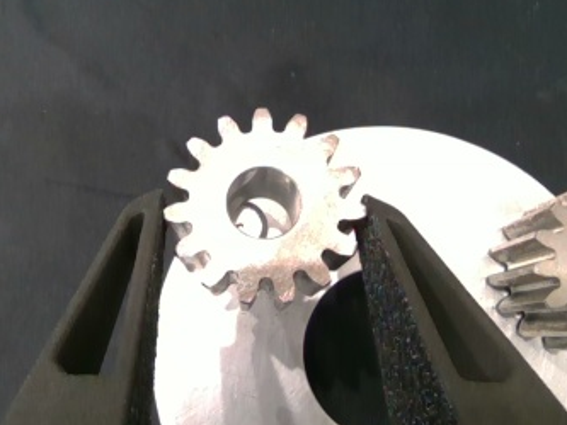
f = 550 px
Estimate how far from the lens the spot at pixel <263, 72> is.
I'd say 18.8 centimetres.
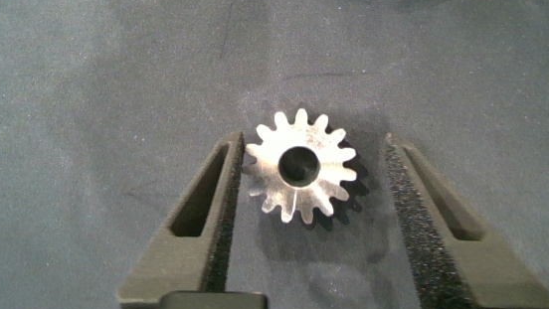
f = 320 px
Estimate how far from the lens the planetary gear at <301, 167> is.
I'd say 12.9 centimetres.
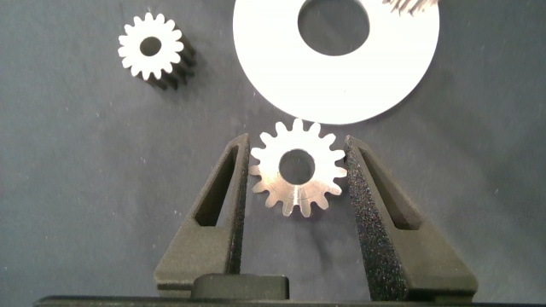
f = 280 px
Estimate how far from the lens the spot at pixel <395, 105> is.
I'd say 18.8 centimetres.
